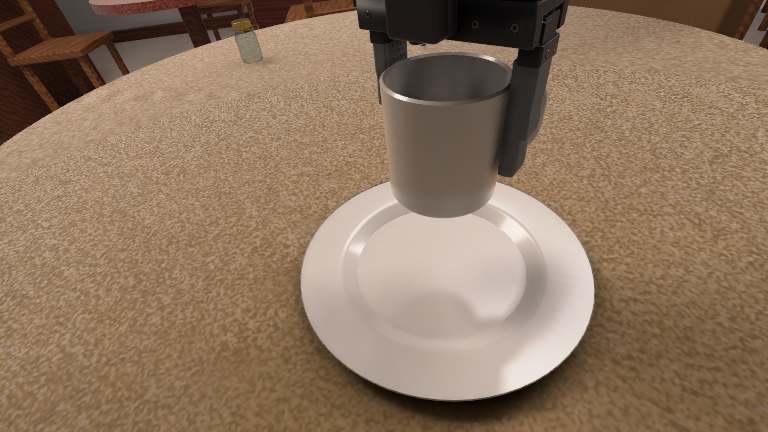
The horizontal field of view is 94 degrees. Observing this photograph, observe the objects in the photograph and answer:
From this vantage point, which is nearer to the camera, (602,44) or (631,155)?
(631,155)

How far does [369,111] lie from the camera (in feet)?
2.010

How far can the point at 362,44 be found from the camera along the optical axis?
896mm

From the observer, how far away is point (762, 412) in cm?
23.2

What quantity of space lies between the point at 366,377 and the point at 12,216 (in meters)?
0.549

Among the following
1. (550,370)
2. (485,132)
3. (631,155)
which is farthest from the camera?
(631,155)

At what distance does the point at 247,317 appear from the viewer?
325 mm

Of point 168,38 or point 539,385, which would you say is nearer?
point 539,385

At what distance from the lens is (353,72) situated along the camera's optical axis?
2.486 feet

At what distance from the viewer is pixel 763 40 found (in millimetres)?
2359

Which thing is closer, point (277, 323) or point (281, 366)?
point (281, 366)

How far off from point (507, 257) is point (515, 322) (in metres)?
0.074

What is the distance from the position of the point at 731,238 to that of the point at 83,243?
2.263 ft

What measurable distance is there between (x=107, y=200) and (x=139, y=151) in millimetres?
131

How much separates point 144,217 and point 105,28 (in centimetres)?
537.3

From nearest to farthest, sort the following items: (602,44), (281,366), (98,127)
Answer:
(281,366), (98,127), (602,44)

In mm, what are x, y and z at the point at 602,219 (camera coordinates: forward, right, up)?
(372, 227, -4)

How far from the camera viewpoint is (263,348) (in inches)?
11.83

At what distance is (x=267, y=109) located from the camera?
25.99 inches

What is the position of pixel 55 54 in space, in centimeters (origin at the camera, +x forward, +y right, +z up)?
(218.8, -200.4, 98.5)

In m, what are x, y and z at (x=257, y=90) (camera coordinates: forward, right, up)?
(0.735, -0.259, 0.257)

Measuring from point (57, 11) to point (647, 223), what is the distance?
399.0 centimetres

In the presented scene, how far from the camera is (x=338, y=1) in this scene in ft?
8.156
